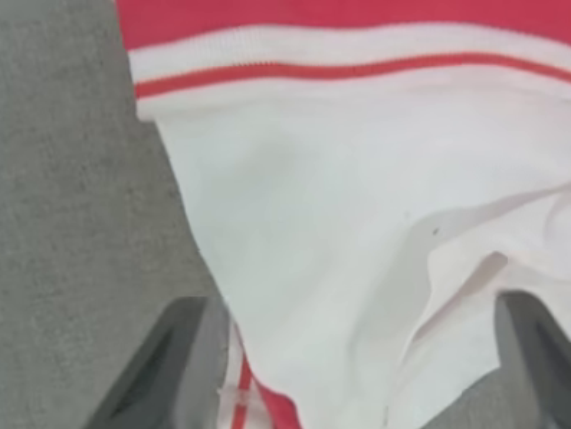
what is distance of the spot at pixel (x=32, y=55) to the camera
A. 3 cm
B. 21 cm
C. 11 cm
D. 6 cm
B
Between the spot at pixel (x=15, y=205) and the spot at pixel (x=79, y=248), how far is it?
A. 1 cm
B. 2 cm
B
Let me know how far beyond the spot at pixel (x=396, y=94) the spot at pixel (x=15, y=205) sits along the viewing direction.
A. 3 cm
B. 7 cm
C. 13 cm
A
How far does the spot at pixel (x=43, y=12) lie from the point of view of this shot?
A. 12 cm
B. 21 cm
B
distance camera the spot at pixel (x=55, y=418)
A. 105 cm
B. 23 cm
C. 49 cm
B
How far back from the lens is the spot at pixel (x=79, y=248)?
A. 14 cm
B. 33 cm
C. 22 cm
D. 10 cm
C
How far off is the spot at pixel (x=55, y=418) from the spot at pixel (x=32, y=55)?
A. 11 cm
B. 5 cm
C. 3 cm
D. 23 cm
A
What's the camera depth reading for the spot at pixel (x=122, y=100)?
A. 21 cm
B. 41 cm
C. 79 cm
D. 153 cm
A
